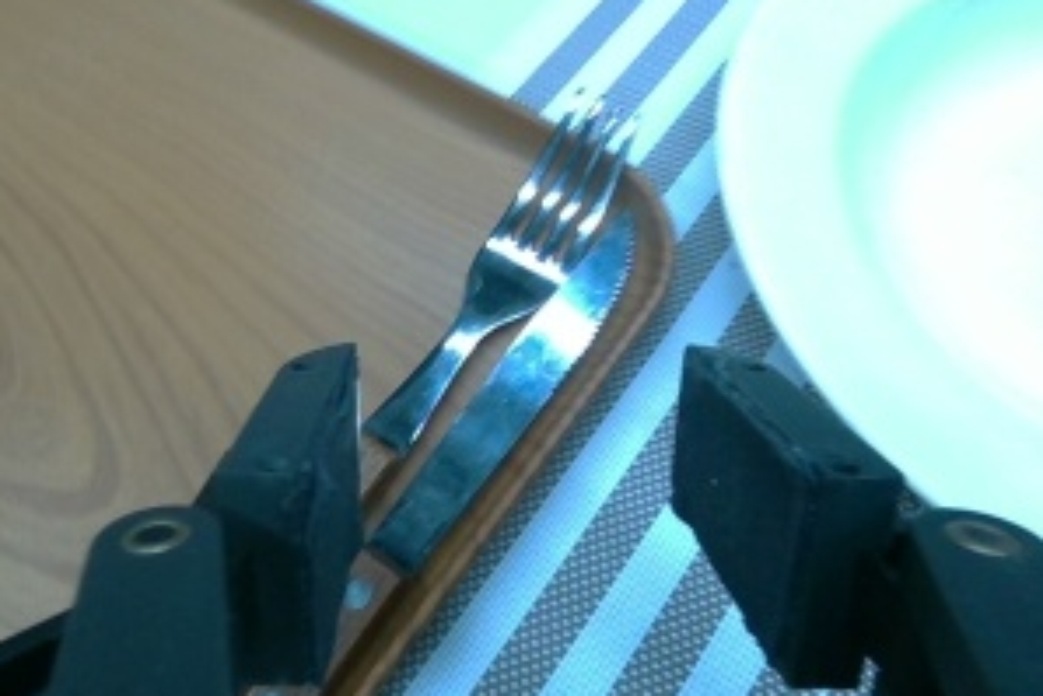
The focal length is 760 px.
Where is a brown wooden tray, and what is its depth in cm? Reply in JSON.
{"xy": [96, 183], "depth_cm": 22.3}
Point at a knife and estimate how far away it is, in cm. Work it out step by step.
Pixel: (551, 348)
Edge pixels: (390, 562), (632, 232)
Apparent span = sqrt((632 - 390)^2 + (562 - 232)^2) = 409 px
Actual span: about 10.1 cm
Distance = focal length * actual span / apparent span = 760 * 10.1 / 409 = 18.8 cm
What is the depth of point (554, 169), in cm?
20.1
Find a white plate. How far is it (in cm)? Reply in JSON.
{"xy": [957, 131], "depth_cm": 19.9}
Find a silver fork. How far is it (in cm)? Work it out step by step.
Pixel: (544, 229)
Edge pixels: (474, 259), (542, 303)
Apparent span = sqrt((542 - 474)^2 + (303 - 259)^2) = 81 px
Actual span: about 2.2 cm
Distance = focal length * actual span / apparent span = 760 * 2.2 / 81 = 20.6 cm
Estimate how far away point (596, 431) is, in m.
0.181
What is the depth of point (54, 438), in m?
0.188
